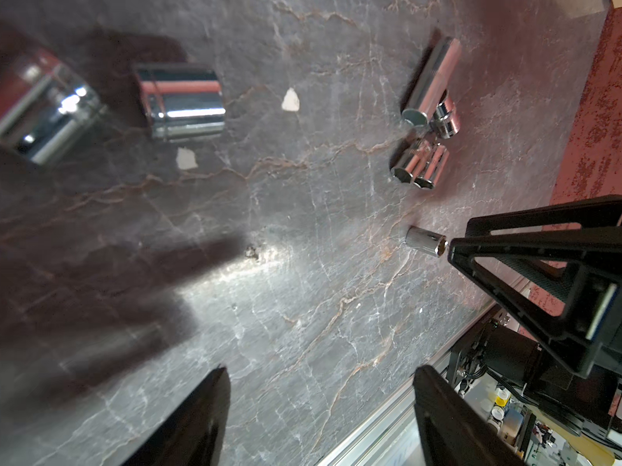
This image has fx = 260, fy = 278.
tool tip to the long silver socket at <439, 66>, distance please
That's about 6.5 inches.
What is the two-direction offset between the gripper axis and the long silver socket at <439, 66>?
The gripper should go 2.7 inches to the right and 3.9 inches up.
